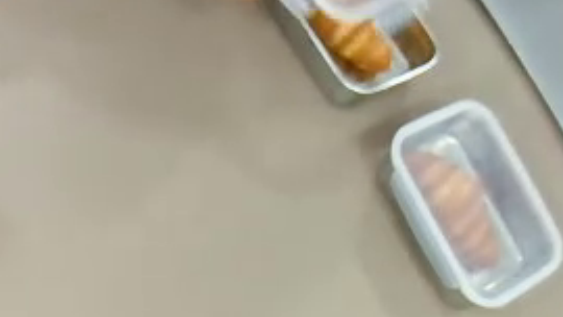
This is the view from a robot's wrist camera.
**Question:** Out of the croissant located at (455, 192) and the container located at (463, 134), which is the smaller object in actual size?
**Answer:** the croissant

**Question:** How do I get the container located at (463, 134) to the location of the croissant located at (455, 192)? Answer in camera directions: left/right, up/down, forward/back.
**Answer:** left: 0.9 inches, down: 2.5 inches, back: 1.2 inches

